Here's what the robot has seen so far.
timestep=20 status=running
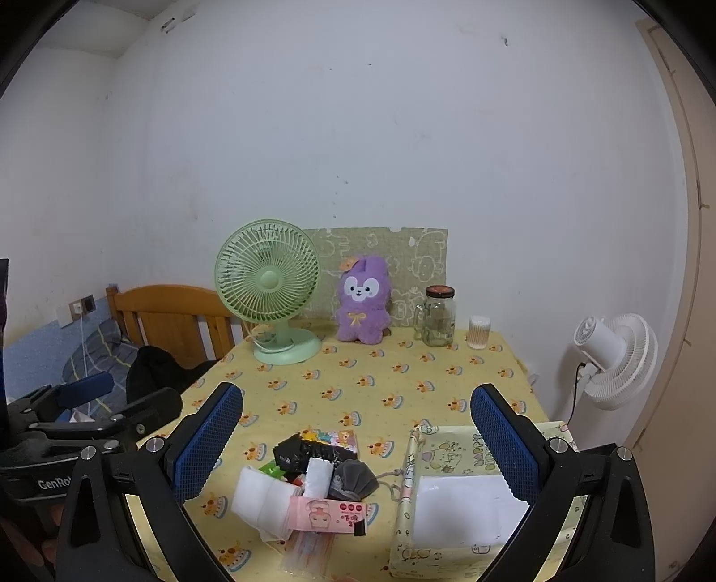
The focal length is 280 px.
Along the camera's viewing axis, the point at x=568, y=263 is six hundred twenty-six millimetres out.
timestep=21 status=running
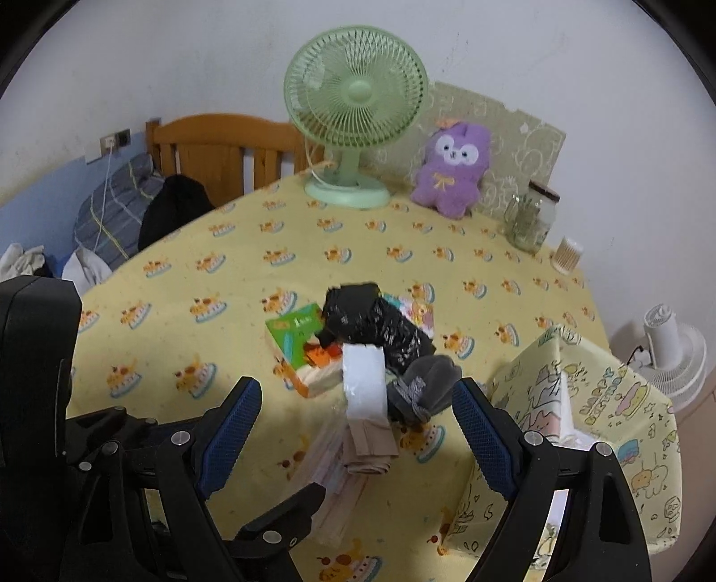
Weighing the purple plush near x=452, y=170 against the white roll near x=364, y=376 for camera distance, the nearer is the white roll.
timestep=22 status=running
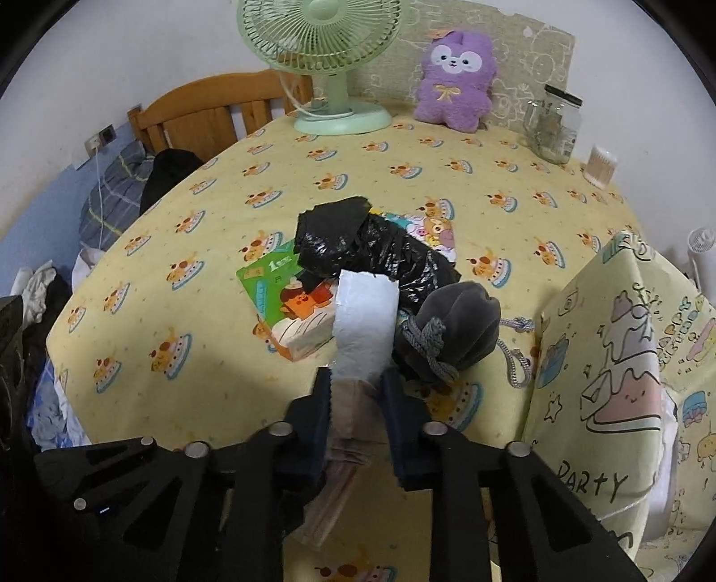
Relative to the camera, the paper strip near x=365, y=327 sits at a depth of one hundred twenty-six millimetres.
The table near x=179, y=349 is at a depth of one hundred sixty-seven millimetres.
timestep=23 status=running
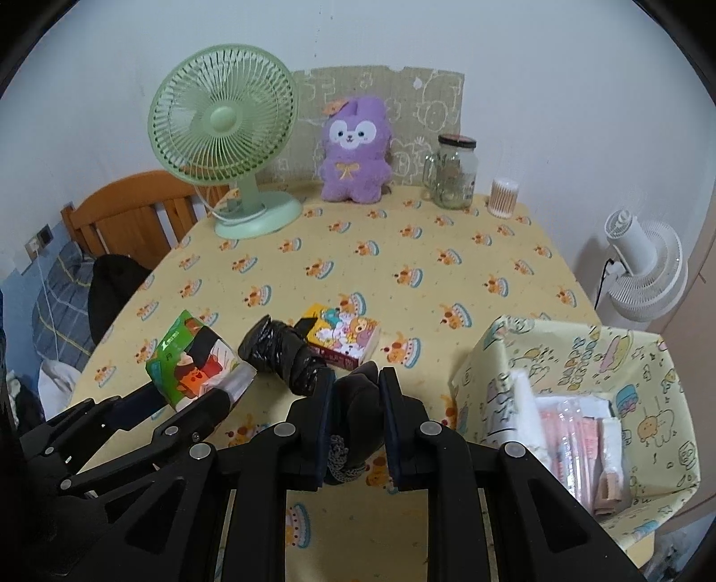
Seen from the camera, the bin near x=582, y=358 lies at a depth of one hundred fifty-six millimetres.
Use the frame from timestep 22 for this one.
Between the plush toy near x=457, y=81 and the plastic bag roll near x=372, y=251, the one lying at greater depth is the plush toy.
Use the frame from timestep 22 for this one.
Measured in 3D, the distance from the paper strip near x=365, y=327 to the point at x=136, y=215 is eight hundred ninety-six millimetres.
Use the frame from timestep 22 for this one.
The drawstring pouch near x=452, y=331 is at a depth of one hundred nineteen millimetres.
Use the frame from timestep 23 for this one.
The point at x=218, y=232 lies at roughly four hundred fifty-two millimetres from the camera.
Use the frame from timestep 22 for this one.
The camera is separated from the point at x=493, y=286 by one hundred eighty-nine millimetres.
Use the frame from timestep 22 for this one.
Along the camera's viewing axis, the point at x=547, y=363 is one hundred twenty-seven millimetres out.
